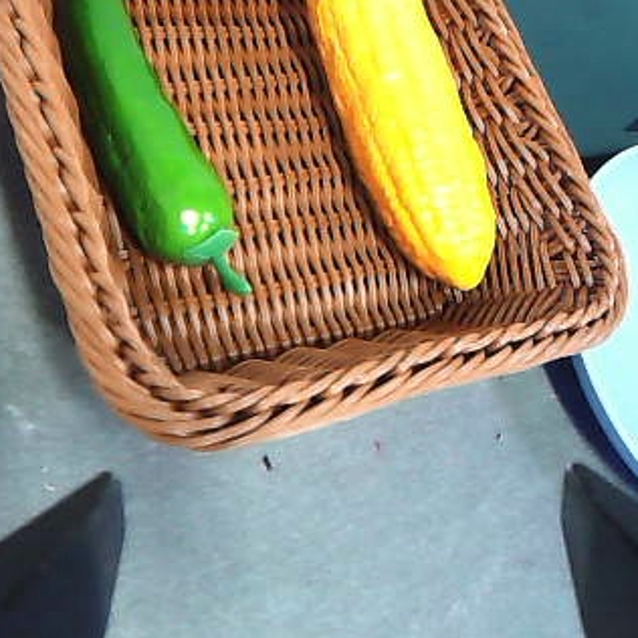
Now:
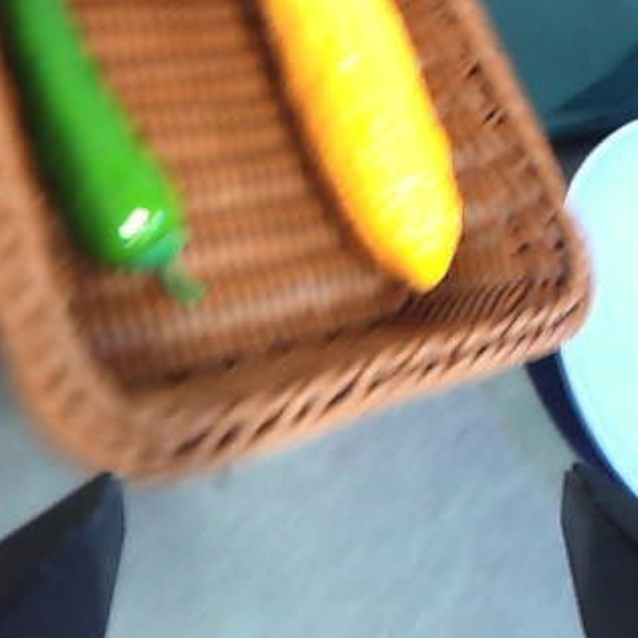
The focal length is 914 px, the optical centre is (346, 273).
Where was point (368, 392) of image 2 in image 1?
[411, 376]
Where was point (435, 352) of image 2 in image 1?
[473, 346]
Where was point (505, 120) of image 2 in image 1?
[539, 136]
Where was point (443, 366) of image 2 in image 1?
[481, 357]
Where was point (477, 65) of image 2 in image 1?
[513, 84]
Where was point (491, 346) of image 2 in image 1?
[527, 342]
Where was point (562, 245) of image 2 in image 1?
[595, 254]
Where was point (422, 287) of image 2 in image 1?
[461, 288]
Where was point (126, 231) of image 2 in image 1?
[180, 225]
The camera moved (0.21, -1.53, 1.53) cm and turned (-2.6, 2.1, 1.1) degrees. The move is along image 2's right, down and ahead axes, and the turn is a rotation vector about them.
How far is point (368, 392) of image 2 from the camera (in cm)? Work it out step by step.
Same point in image 1: (411, 376)
Lens distortion: small
Without the rotation = (411, 376) rotated by (2.6, -2.1, -1.1) degrees = (379, 333)
Parallax in y = 333 - 392 = -59 px
Pixels from centre = 333 - 273 = 60 px
Depth = (focal length * move down - pixels from centre * move ahead) / parallax = (914 * (-1.53) - 60 * 1.53) / (-59) = (-1398.42 - 91.8) / (-59) = -1490.22 / (-59) = 25.3 cm
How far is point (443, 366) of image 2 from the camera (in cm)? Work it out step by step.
Same point in image 1: (481, 357)
Lens distortion: small
Without the rotation = (481, 357) rotated by (2.6, -2.1, -1.1) degrees = (448, 313)
Parallax in y = 313 - 366 = -53 px
Pixels from centre = 313 - 273 = 40 px
Depth = (focal length * move down - pixels from centre * move ahead) / parallax = (914 * (-1.53) - 40 * 1.53) / (-53) = (-1398.42 - 61.2) / (-53) = -1459.62 / (-53) = 27.5 cm
